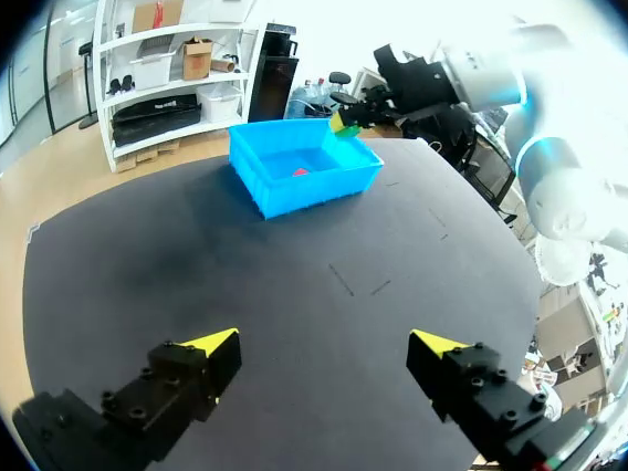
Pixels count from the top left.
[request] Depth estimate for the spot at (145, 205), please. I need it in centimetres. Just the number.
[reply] 29
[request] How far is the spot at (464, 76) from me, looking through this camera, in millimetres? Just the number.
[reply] 164
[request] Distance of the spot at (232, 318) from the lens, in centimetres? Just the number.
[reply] 23
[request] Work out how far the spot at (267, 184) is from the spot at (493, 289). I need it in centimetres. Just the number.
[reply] 48
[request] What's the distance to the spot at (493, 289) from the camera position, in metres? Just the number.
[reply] 0.37
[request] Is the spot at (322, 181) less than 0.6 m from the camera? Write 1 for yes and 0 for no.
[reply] 1
